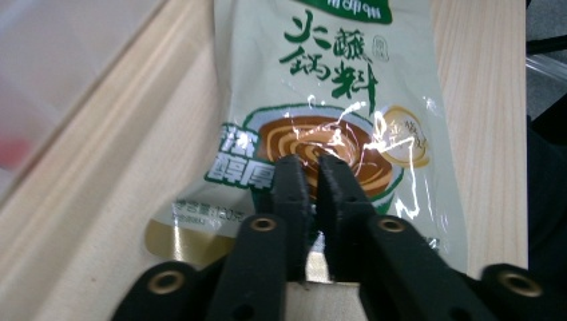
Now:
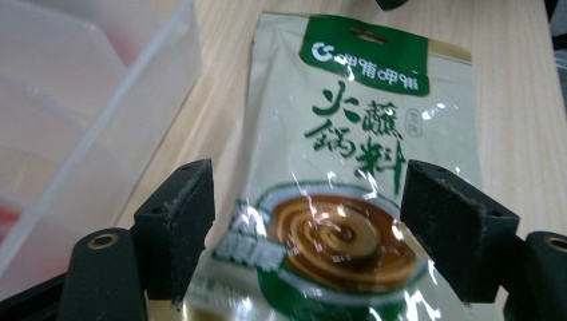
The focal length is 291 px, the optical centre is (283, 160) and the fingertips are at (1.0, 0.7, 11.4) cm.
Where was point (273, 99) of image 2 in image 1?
[244, 26]
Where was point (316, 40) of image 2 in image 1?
out of view
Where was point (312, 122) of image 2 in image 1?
[285, 49]
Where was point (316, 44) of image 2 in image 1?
out of view
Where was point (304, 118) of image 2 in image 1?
[277, 45]
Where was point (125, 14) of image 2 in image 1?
out of view
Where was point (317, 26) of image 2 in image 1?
out of view
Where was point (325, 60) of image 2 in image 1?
out of view
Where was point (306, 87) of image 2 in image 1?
[276, 15]
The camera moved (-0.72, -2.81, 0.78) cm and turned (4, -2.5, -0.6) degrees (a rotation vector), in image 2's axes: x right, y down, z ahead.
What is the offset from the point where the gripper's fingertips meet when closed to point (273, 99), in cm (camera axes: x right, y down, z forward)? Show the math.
Match in image 1: (244, 26)
Lens distortion: small
With the camera's turn undone = (244, 26) rotated by (-4, 2.5, 0.6) degrees = (259, 50)
Disparity in y = 50 - 99 = -49 px
Pixels from centre = 50 - 160 = -110 px
Depth = (focal length · move down - pixels from centre · move ahead) / disparity = (291 · (-2.81) - (-110) · 0.78) / (-49) = (-817.71 - (-85.8)) / (-49) = -731.91 / (-49) = 14.9 cm
Right of the camera = (x - centre x) · depth / focal length = (273 - 283) · 14.9 / 291 = -0.5 cm
Down from the camera = (y - centre y) · depth / focal length = (99 - 160) · 14.9 / 291 = -3.1 cm
From the fingertips = (right, down, depth) - fingertips = (-0.5, -3.1, 14.9) - (1.0, 0.7, 11.4) = (-1.5, -3.8, 3.5) cm
Between the fingers? no
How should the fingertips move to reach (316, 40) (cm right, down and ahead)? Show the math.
Match in image 1: out of view, so can't triangulate
Depth ≈ 16.7 cm
Right of the camera = (x - centre x) · depth / focal length = (316 - 283) · 16.7 / 291 = 1.9 cm
Down from the camera = (y - centre y) · depth / focal length = (40 - 160) · 16.7 / 291 = -6.9 cm
From the fingertips = (right, down, depth) - fingertips = (1.9, -6.9, 16.7) - (1.0, 0.7, 11.4) = (0.9, -7.6, 5.3) cm
Between the fingers? no
